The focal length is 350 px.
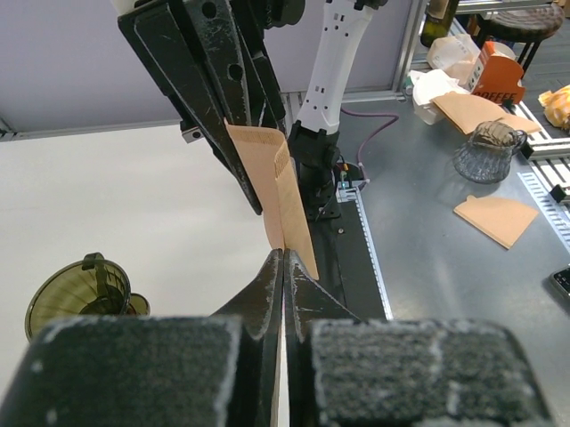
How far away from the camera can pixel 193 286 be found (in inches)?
23.14

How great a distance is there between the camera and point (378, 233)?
2.096 feet

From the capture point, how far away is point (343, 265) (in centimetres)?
60.1

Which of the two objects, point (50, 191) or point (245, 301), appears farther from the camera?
point (50, 191)

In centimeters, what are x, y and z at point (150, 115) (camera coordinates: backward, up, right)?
(-90.0, 26.3, -35.9)

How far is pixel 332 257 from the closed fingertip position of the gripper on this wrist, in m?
0.472

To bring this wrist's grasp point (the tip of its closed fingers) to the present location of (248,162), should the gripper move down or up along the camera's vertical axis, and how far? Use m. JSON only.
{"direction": "up", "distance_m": 0.044}

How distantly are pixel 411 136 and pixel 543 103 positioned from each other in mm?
1935

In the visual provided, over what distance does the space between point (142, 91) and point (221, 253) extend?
1.623 ft

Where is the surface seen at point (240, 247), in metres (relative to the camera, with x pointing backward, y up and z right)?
(-0.631, -0.057, -0.087)

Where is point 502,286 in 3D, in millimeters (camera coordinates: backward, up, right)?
(-570, -117, 355)

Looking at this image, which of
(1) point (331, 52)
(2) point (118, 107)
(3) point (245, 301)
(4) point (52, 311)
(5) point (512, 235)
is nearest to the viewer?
(3) point (245, 301)

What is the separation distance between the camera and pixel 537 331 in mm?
525

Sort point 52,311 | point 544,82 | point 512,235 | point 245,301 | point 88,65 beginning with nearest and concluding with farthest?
point 245,301, point 52,311, point 512,235, point 88,65, point 544,82

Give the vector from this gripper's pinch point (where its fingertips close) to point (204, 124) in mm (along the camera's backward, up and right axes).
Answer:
(-51, 71, -46)

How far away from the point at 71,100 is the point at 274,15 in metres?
0.770

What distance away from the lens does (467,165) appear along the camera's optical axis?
701mm

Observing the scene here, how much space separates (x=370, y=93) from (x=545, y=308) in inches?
23.88

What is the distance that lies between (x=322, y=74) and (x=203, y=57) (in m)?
0.379

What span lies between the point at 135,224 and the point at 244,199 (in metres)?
0.214

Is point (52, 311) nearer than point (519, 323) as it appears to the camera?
Yes

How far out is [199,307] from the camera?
0.566m

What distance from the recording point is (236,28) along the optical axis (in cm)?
18.9

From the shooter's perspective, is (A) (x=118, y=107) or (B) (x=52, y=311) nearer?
(B) (x=52, y=311)

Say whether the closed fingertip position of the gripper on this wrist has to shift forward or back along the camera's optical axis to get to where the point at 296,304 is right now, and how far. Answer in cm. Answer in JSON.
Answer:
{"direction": "back", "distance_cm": 6.1}

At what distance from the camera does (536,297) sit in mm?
557

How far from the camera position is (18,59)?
765 millimetres
